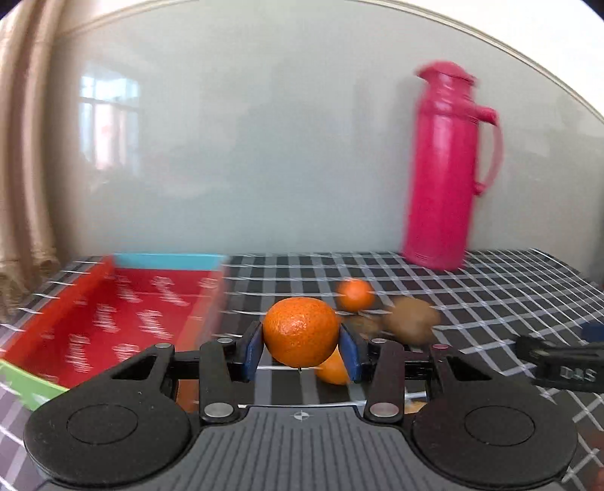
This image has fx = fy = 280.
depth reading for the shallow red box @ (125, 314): 30.4 cm
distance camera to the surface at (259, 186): 51.9 cm
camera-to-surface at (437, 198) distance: 45.1 cm
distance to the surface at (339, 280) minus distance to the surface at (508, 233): -17.3 cm
